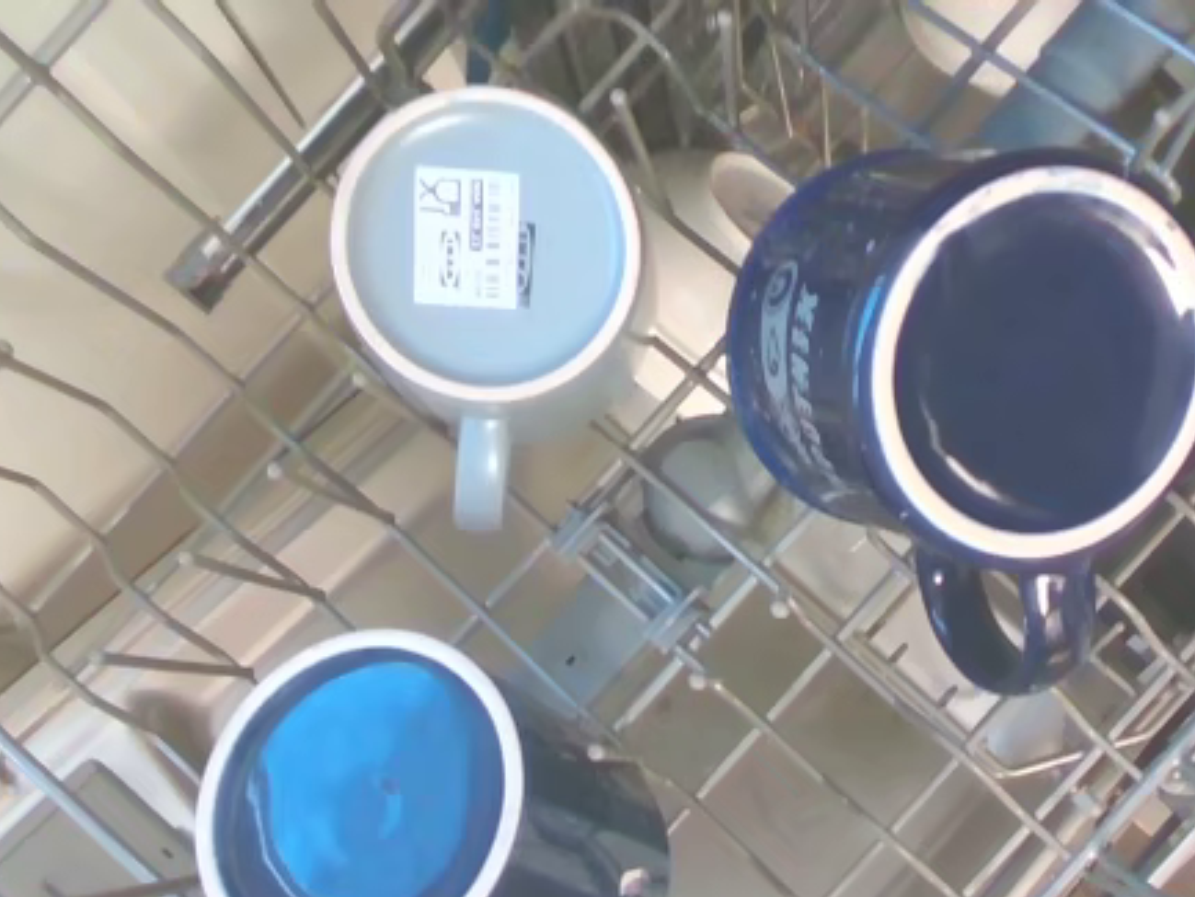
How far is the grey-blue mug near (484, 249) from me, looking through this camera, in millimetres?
411
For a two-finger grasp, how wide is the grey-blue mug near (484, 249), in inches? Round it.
3
